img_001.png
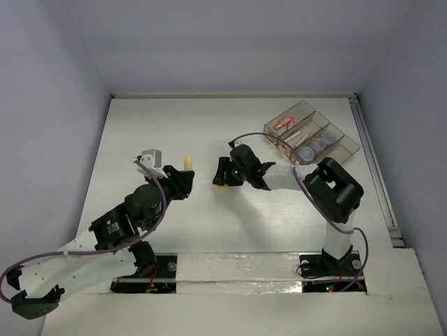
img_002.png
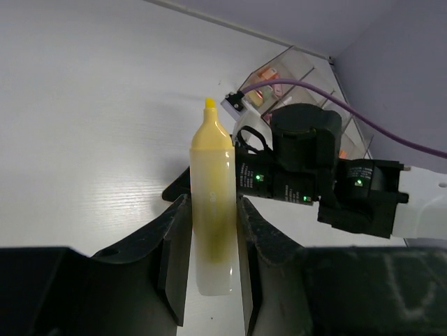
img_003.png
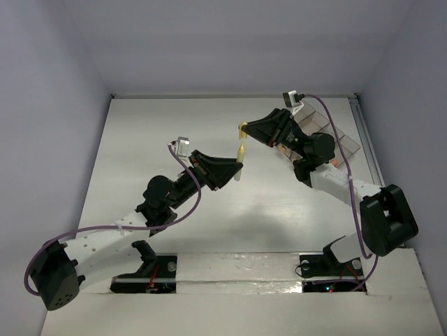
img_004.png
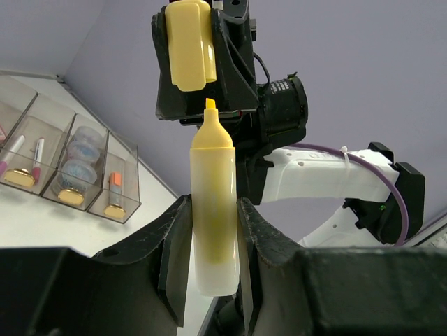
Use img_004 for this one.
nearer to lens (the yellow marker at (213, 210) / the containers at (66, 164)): the yellow marker
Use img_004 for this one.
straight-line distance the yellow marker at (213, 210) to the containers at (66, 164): 45.0 centimetres
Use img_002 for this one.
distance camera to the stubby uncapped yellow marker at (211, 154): 12.7 centimetres
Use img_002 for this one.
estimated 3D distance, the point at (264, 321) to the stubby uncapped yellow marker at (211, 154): 7.9 centimetres
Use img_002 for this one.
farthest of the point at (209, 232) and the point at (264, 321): the point at (209, 232)
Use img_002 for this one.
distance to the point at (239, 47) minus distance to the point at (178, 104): 17.1 centimetres
